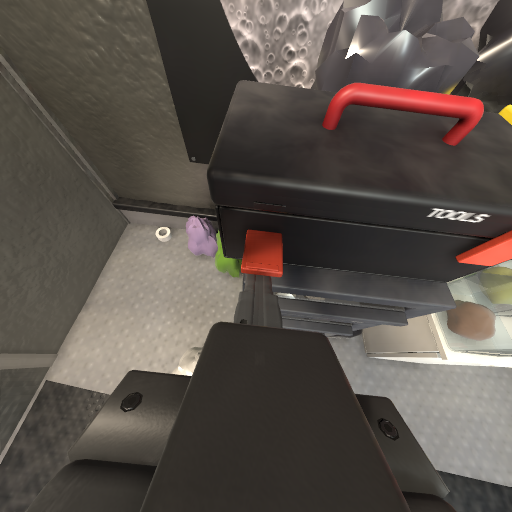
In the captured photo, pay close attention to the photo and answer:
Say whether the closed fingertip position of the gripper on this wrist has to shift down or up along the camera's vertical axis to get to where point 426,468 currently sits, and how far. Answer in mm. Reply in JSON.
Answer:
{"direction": "down", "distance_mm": 25}

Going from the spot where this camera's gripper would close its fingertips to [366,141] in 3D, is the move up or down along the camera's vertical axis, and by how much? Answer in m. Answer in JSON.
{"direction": "up", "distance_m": 0.129}

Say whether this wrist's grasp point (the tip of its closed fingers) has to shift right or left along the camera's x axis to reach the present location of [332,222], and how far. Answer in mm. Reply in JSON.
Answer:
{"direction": "right", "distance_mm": 70}

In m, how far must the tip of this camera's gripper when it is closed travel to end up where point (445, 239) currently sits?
0.19

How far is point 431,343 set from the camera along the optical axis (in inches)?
24.36

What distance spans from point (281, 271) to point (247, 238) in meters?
0.05

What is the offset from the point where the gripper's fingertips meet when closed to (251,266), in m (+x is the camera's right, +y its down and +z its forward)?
(-0.006, -0.014, -0.015)

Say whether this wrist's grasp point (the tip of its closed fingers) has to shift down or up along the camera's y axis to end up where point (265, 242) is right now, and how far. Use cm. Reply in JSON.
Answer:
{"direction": "up", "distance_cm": 3.6}

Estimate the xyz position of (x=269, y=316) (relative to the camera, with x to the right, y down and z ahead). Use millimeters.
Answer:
(8, 34, 103)

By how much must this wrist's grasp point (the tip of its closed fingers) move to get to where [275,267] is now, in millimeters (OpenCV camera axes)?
(14, -13, -14)

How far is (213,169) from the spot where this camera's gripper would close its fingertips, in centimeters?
9.9

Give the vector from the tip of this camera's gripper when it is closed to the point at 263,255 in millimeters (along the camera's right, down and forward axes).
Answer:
(5, -24, -5)

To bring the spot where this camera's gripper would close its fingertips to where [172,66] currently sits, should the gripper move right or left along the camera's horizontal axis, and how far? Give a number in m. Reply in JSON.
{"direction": "left", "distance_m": 0.244}

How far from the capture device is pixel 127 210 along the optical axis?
1089mm

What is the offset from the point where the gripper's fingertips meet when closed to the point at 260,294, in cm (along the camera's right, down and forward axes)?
(0.1, 0.4, -3.9)

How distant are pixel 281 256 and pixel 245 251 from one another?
0.107 feet

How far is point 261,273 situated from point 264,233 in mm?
46

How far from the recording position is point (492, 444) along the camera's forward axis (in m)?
0.81

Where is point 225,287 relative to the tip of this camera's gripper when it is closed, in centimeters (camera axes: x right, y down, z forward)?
(-18.0, 16.1, 89.7)

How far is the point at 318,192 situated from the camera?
0.14m
